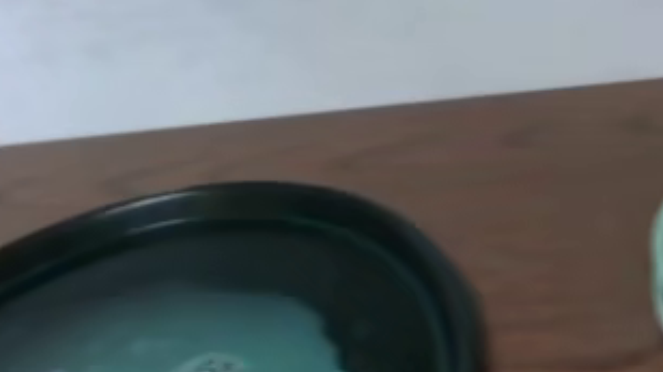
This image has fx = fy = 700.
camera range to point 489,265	39.2 cm.
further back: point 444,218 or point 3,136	Point 3,136.
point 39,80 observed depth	67.3 cm.
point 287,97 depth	63.4 cm.
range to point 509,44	57.1 cm.
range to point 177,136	65.3 cm.
